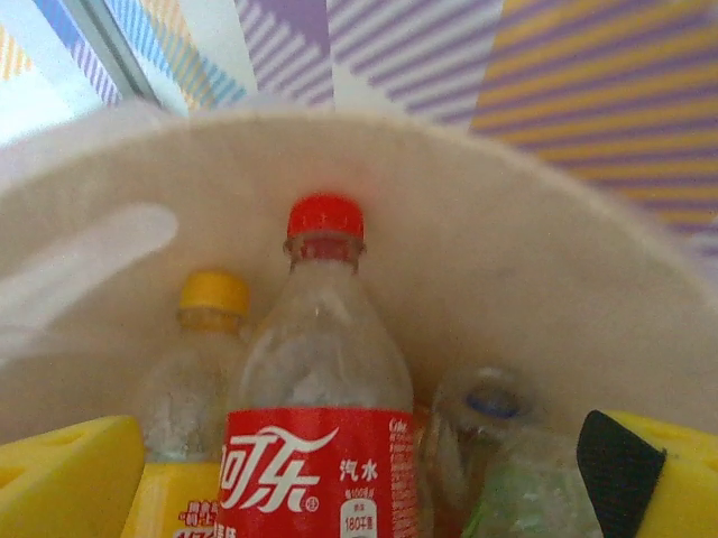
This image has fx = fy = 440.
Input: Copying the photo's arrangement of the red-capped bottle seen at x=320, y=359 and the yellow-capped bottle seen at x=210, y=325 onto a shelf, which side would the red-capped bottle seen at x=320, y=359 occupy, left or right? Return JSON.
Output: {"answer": "right"}
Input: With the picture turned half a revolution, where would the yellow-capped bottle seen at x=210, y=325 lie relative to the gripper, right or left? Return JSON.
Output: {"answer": "right"}
